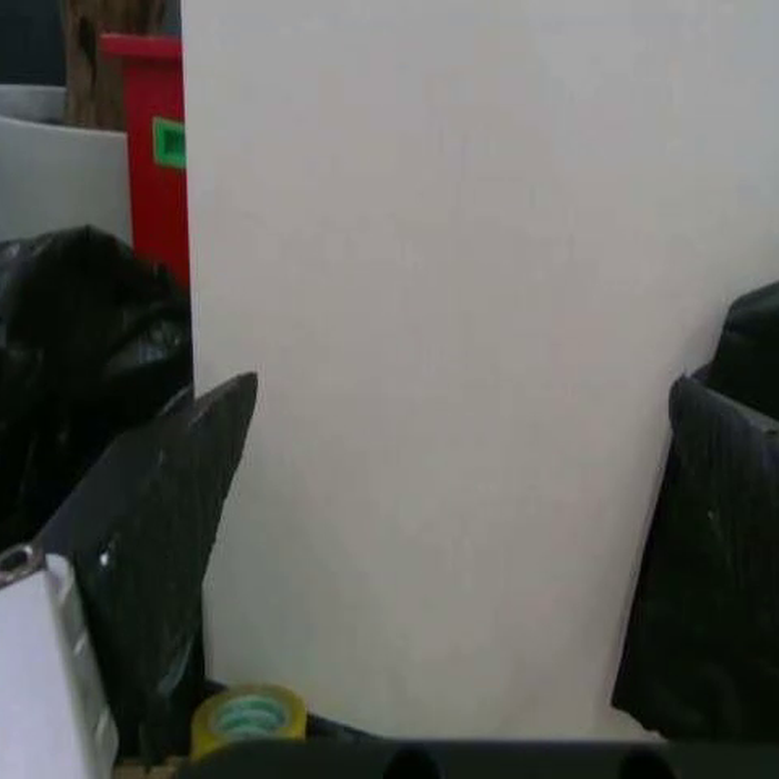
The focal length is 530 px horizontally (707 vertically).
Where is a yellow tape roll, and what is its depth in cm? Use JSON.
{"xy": [253, 710], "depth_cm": 60.5}
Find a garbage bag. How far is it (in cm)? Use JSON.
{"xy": [49, 344], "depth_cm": 46.1}
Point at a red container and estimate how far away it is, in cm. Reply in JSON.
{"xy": [153, 64], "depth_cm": 60.1}
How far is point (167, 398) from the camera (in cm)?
56.3
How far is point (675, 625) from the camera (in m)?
0.472
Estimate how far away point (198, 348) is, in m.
0.530
